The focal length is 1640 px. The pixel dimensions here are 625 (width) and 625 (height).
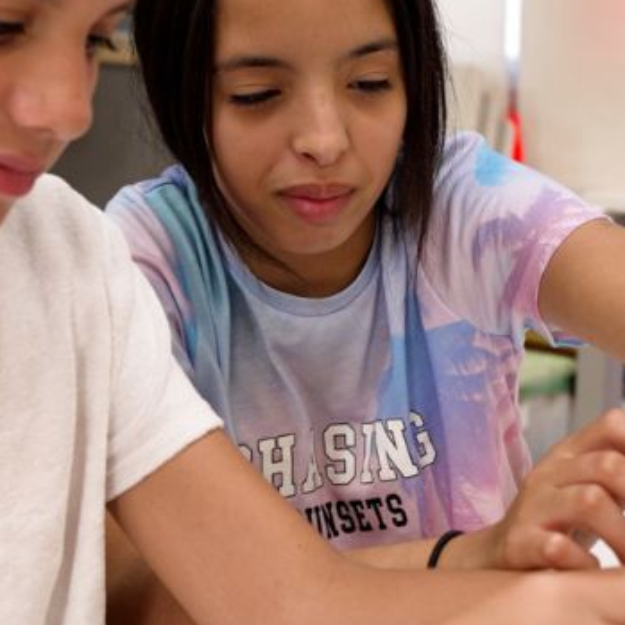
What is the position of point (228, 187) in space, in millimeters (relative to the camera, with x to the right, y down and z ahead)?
(-76, -114, 1491)

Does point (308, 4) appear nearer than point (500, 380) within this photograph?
Yes

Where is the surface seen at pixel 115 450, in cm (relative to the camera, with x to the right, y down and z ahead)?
(-13, 9, 114)

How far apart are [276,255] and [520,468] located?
0.38 meters

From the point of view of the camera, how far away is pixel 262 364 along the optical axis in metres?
1.56

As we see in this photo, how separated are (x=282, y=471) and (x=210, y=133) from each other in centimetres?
32

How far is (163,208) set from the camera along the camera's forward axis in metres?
1.54

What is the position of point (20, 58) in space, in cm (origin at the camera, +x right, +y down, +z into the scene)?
(-16, -14, 89)

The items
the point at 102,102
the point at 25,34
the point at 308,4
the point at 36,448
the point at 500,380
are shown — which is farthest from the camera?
the point at 102,102

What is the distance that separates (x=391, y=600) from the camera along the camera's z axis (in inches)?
43.3

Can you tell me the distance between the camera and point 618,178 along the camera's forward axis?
415 cm

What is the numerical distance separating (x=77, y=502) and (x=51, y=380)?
89mm

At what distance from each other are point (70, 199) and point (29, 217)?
0.05m

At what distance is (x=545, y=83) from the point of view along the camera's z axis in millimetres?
4291

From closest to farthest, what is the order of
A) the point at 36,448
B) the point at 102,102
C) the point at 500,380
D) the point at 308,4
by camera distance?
the point at 36,448 < the point at 308,4 < the point at 500,380 < the point at 102,102

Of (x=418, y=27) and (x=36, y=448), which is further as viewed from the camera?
(x=418, y=27)

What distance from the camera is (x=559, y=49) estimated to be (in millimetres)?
4225

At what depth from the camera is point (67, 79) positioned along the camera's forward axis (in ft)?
2.95

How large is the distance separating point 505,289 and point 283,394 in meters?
0.23

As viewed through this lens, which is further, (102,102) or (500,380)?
(102,102)

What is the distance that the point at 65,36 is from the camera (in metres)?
0.90

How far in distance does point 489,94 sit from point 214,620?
3.35 m

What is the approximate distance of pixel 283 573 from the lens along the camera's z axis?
1.09m
